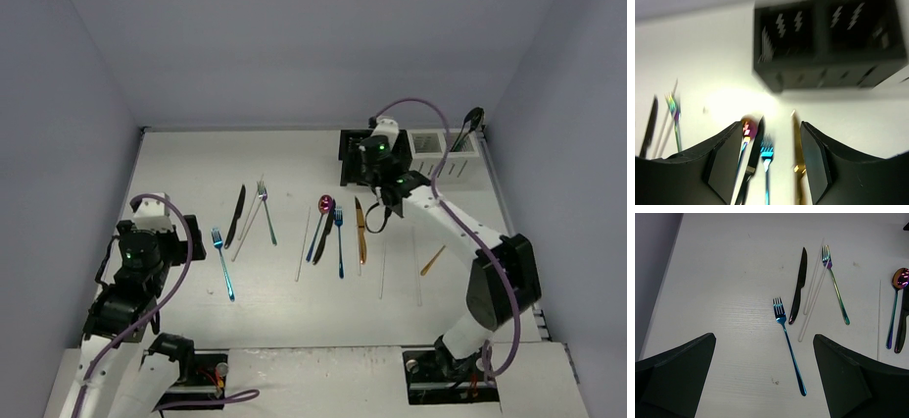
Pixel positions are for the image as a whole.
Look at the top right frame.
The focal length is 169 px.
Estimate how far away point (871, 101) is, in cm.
30.7
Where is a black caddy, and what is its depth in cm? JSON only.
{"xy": [828, 42], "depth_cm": 21.2}
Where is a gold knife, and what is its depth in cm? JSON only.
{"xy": [797, 143], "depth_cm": 32.0}
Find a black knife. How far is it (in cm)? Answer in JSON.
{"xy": [753, 149], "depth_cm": 33.2}
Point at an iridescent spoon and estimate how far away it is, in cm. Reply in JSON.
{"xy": [747, 127], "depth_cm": 32.1}
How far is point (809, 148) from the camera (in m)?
0.109
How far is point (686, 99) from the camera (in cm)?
38.9
